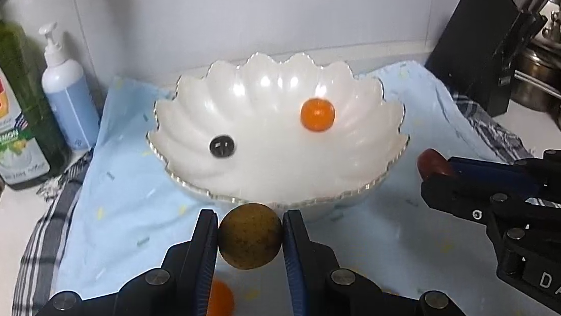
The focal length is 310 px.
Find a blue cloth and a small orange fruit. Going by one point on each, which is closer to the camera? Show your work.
Blue cloth: at (133, 212), depth ≈ 31.1 cm
Small orange fruit: at (316, 111), depth ≈ 37.8 cm
Depths: 31.1 < 37.8
Closer to the camera: blue cloth
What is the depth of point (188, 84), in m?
0.399
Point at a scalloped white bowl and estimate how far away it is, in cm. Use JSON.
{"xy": [282, 166], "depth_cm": 35.1}
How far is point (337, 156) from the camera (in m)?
0.353
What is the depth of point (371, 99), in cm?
36.7
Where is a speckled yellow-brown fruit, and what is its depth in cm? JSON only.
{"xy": [251, 234], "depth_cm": 11.1}
